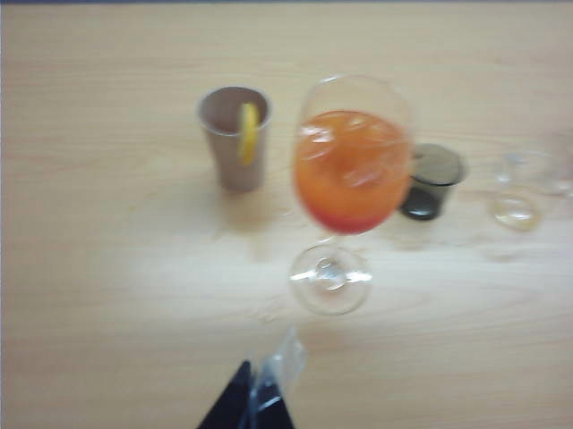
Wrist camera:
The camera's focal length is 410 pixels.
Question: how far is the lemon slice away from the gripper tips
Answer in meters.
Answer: 0.280

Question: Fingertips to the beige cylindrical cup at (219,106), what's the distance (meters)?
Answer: 0.362

